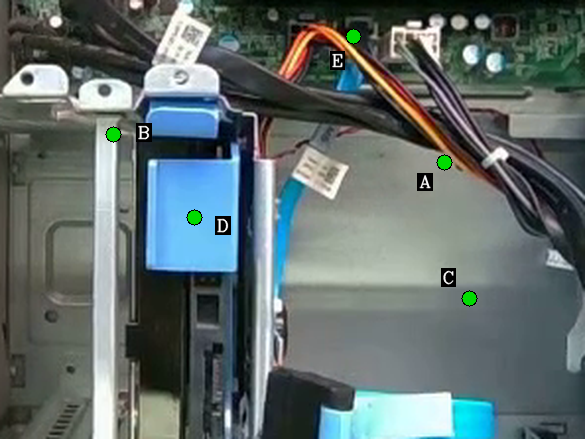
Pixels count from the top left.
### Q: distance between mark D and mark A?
Just about 188 millimetres.

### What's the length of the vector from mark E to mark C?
Somewhere around 130 millimetres.

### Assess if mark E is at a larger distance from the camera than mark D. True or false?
true

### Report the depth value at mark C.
That's 350 millimetres.

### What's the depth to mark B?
Looks like 179 millimetres.

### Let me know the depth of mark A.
Maybe 345 millimetres.

